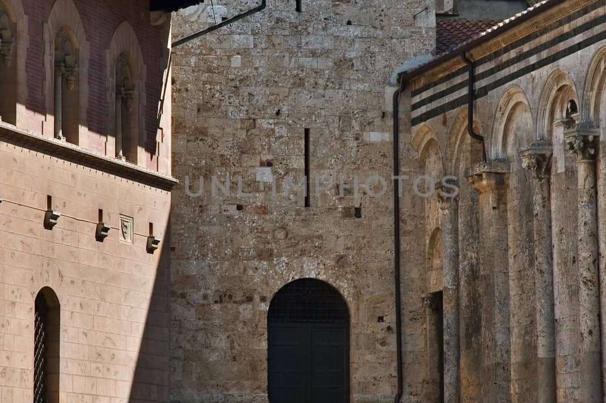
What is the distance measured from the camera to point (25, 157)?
24232 millimetres

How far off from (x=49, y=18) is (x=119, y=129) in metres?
2.53

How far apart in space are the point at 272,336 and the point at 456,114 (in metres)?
4.59

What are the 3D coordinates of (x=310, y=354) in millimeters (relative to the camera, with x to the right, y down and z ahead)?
(119, 2450, 29682)

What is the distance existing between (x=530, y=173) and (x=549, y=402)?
11.1 feet

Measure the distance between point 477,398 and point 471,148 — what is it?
384 cm

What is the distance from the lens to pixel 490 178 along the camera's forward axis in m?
27.8

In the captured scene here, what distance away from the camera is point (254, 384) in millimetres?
29132

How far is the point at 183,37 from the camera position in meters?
29.6

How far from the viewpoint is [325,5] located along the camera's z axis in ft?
99.7

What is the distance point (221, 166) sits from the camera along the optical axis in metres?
29.5

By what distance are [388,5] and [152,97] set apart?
4.74m

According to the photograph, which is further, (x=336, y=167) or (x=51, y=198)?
(x=336, y=167)

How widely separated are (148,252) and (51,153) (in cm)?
351

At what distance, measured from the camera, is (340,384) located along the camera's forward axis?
29.7 metres

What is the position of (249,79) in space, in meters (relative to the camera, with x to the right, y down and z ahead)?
(-0.87, -1.96, 29.90)

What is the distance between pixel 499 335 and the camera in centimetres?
2739

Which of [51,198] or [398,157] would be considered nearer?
[51,198]

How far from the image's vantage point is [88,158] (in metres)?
25.8

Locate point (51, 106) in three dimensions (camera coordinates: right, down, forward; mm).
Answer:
(-3405, -1283, 25083)
